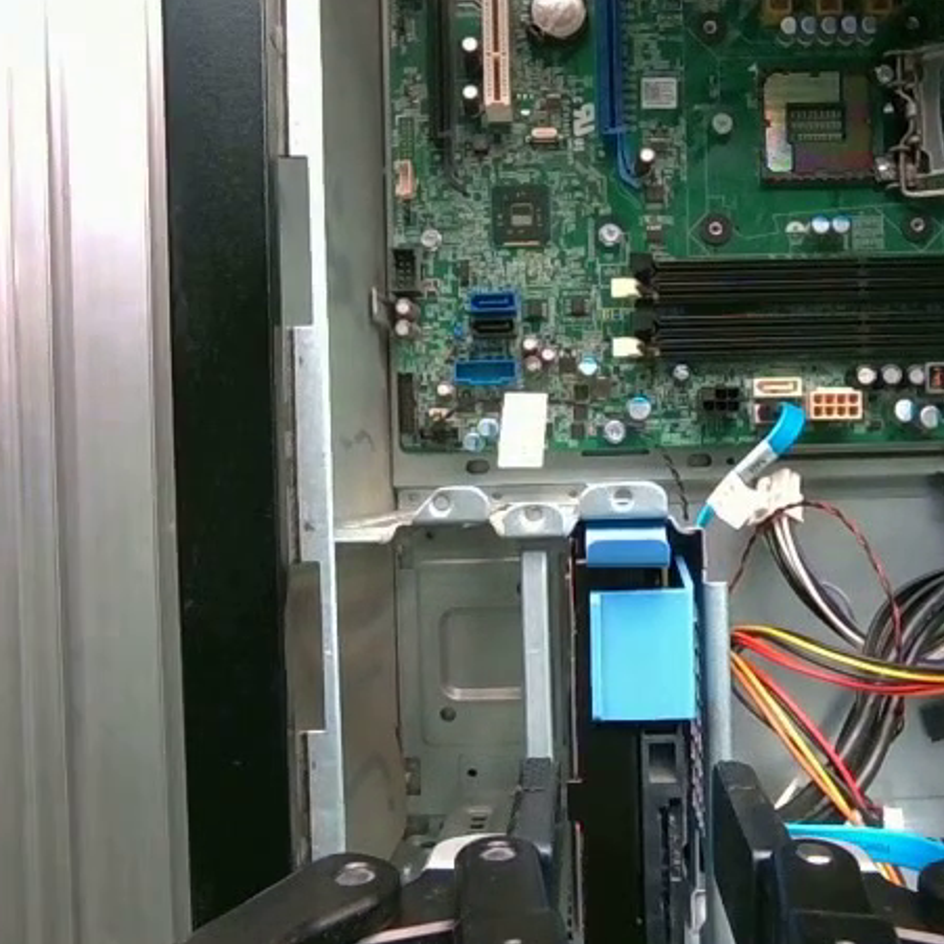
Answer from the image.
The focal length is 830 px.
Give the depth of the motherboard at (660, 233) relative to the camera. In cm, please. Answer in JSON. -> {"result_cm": 30.4}
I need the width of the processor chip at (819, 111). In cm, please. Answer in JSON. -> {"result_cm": 4.0}
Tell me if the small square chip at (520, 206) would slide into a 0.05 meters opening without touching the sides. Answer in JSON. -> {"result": true}
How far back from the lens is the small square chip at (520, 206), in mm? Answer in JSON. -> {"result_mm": 306}
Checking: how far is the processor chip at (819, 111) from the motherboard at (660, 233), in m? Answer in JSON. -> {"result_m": 0.075}
